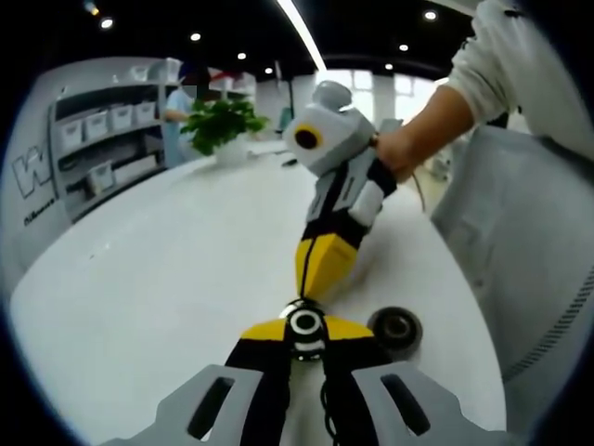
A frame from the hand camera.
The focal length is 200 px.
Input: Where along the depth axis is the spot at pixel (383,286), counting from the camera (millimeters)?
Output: 169mm.
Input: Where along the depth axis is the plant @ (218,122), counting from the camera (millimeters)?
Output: 613mm.
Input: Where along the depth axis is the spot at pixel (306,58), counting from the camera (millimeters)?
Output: 3565mm.
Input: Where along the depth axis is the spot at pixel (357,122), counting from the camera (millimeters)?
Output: 154mm.
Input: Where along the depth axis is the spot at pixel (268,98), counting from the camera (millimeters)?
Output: 4426mm.
